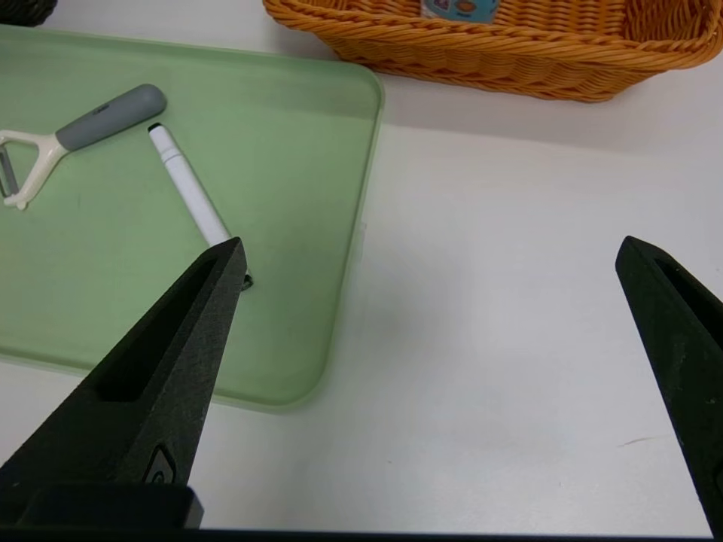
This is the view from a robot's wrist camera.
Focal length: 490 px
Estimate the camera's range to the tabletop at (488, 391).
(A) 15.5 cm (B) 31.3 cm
(B)
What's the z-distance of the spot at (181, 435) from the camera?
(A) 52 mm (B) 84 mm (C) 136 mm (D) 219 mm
(B)
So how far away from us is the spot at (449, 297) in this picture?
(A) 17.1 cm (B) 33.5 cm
(B)
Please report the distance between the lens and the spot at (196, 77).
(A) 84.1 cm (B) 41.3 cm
(B)
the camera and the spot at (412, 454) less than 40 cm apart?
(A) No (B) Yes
(B)
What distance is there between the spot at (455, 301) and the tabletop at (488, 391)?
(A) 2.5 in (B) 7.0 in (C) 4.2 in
(A)
